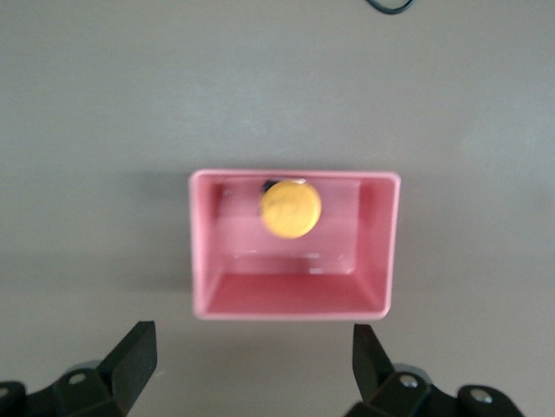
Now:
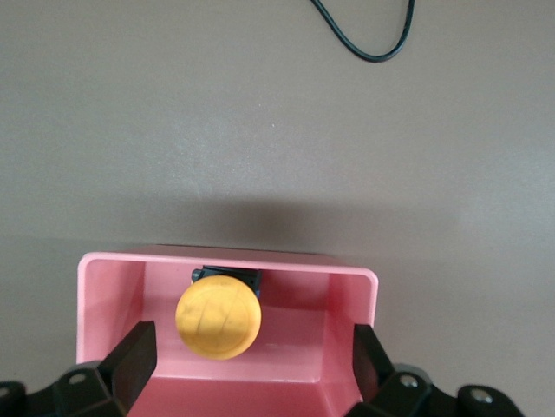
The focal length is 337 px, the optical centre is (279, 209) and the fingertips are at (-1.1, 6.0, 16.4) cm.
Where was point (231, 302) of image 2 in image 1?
[301, 196]
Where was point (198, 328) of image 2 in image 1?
[278, 215]
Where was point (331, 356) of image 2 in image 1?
[363, 250]
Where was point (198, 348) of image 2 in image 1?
[279, 229]
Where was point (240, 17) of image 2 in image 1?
out of view
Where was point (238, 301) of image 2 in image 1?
[305, 195]
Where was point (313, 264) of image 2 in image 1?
[348, 171]
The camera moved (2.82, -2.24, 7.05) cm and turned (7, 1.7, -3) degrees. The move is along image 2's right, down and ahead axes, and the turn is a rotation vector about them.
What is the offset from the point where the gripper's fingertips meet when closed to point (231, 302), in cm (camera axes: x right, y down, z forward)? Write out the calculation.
In image 1: (301, 196)
Lens distortion: small
Corrected for the turn = (301, 196) rotated by (-7, -1.7, 3) degrees = (291, 238)
Parallax in y = 238 − 302 = -64 px
Pixels from centre = 238 − 209 = 29 px
Depth = (focal length × move down − pixels from centre × move ahead) / parallax = (337 × (-2.24) − 29 × 7.05) / (-64) = (-754.88 − 204.45) / (-64) = -959.33 / (-64) = 15.0 cm
Right of the camera = (x − centre x) × depth / focal length = (231 − 279) × 15.0 / 337 = -2.1 cm
Down from the camera = (y − centre y) × depth / focal length = (302 − 209) × 15.0 / 337 = 4.1 cm
Offset = (right, down, depth) − fingertips = (-2.1, 4.1, 15.0) − (-1.1, 6.0, 16.4) = (-1.0, -1.9, -1.4) cm
Would closing now pinch that exact spot? no
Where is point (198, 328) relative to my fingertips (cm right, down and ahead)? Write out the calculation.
In image 1: (278, 215)
Lens distortion: small
Corrected for the turn = (278, 215) rotated by (-7, -1.7, 3) degrees = (267, 256)
Parallax in y = 256 − 328 = -72 px
Pixels from centre = 256 − 209 = 47 px
Depth = (focal length × move down − pixels from centre × move ahead) / parallax = (337 × (-2.24) − 47 × 7.05) / (-72) = (-754.88 − 331.35) / (-72) = -1086.23 / (-72) = 15.1 cm
Right of the camera = (x − centre x) × depth / focal length = (198 − 279) × 15.1 / 337 = -3.6 cm
Down from the camera = (y − centre y) × depth / focal length = (328 − 209) × 15.1 / 337 = 5.3 cm
Offset = (right, down, depth) − fingertips = (-3.6, 5.3, 15.1) − (-1.1, 6.0, 16.4) = (-2.5, -0.7, -1.3) cm
Would closing now pinch that exact spot? maybe
